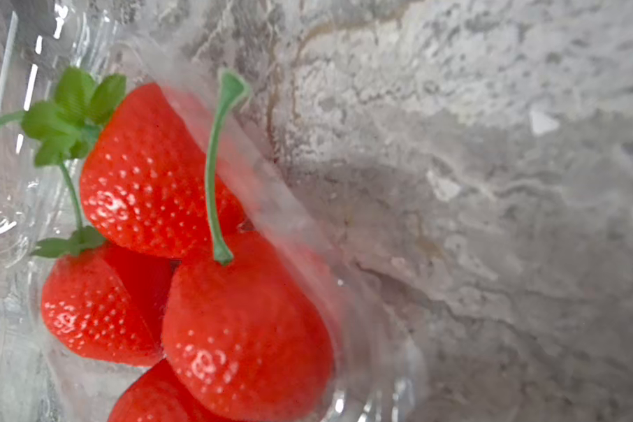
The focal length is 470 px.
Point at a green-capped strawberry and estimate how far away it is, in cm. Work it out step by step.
Pixel: (144, 202)
Endpoints: (81, 176), (204, 168)
Apparent span = sqrt((204 - 81)^2 + (176 - 168)^2) = 123 px
True span: about 3.1 cm
Depth = focal length * true span / apparent span = 470 * 3.1 / 123 = 11.8 cm
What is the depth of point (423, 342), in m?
0.101
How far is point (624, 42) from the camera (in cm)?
7.4
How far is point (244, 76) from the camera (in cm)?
12.7
